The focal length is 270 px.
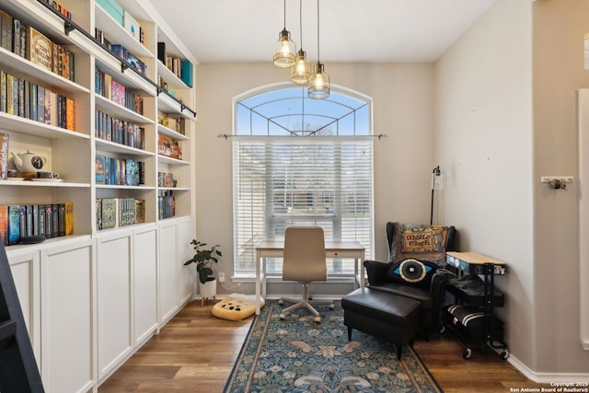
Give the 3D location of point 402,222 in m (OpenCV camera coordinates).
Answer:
(1.37, 0.33, 3.47)

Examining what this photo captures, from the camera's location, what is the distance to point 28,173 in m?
1.56

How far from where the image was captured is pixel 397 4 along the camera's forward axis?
94.6 inches

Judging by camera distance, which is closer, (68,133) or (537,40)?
(68,133)

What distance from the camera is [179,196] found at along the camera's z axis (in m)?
3.34

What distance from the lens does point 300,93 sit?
3.65 m

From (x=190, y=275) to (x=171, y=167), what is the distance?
135cm

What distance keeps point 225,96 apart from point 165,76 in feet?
2.41

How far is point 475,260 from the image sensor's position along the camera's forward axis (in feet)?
7.59

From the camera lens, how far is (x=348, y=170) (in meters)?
3.55

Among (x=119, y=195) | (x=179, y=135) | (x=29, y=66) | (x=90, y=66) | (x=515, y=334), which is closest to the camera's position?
(x=29, y=66)

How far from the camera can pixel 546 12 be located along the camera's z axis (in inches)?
76.9

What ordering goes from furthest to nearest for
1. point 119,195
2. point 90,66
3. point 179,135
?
1. point 179,135
2. point 119,195
3. point 90,66

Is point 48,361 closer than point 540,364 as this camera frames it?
Yes

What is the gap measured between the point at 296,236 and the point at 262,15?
2.15m

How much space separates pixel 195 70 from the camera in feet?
11.4

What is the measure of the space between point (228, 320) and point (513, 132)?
10.3 ft

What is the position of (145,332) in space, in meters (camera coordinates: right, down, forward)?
(-1.31, 1.20, 2.42)

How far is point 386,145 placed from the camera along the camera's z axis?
3.51m

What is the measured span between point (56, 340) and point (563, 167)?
3.45 meters

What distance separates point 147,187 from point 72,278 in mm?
999

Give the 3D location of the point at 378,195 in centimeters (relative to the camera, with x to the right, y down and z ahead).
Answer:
(108, -1, 350)

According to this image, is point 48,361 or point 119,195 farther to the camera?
point 119,195
